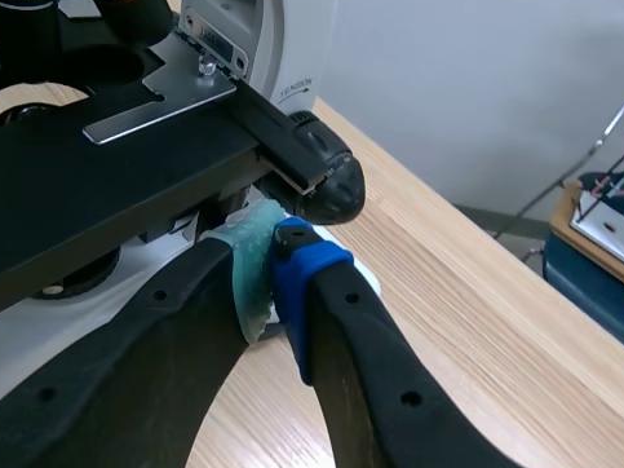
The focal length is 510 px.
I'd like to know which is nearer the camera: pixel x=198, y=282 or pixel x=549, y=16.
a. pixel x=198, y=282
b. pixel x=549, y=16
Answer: a.
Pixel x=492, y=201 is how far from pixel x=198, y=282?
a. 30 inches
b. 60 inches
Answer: b.
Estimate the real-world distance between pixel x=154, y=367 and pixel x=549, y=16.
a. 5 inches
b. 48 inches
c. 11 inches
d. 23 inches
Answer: b.
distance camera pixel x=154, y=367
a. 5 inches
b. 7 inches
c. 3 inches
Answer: c.
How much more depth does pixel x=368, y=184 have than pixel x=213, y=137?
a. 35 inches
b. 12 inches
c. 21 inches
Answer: b.
